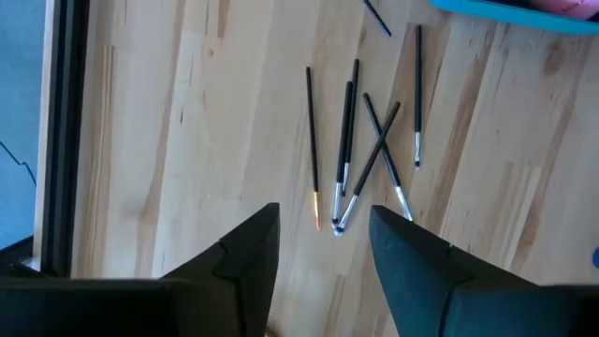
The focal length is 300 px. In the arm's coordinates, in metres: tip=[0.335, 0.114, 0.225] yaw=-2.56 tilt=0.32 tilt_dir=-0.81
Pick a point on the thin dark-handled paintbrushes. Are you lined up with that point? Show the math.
Thin dark-handled paintbrushes: at (351, 124)
Spot straight below the gripper: (323, 181)
Offset right in the picture: about 0.028 m
Offset up in the picture: about 0.059 m
Picture right, in the arm's axes = (cos(yaw), sin(yaw)) = (cos(-2.56), sin(-2.56)) = (-0.836, -0.549)
Picture up, in the arm's axes = (-sin(yaw), cos(yaw)) = (0.549, -0.836)
Move = offset right * picture right + offset up * picture up = 0.028 * (-0.836, -0.549) + 0.059 * (0.549, -0.836) = (0.009, -0.065) m
Goal = tip + move = (0.335, 0.114) + (0.009, -0.065) = (0.344, 0.049) m
Distance to move = sqrt(0.009^2 + (-0.065)^2) = 0.066 m
Lined up (within 0.02 m)? 0.066 >= 0.02, so no
